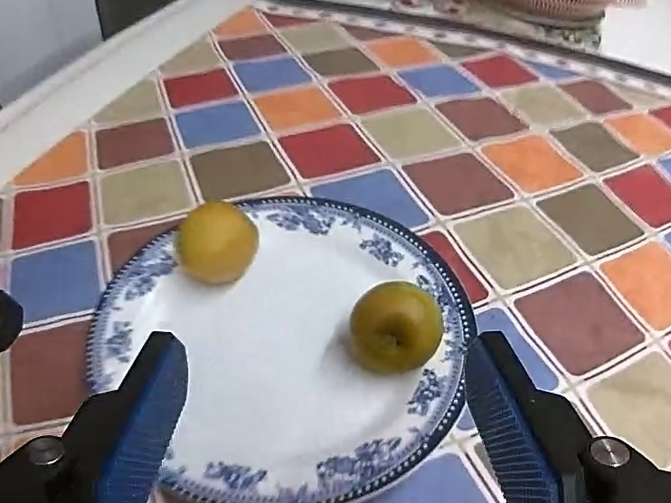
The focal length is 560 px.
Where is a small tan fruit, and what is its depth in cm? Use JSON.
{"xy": [214, 236], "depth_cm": 31.3}
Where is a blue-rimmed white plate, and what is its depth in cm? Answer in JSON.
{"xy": [284, 428], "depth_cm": 26.1}
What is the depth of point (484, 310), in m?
0.323
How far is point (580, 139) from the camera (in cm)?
46.8
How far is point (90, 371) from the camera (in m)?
0.270
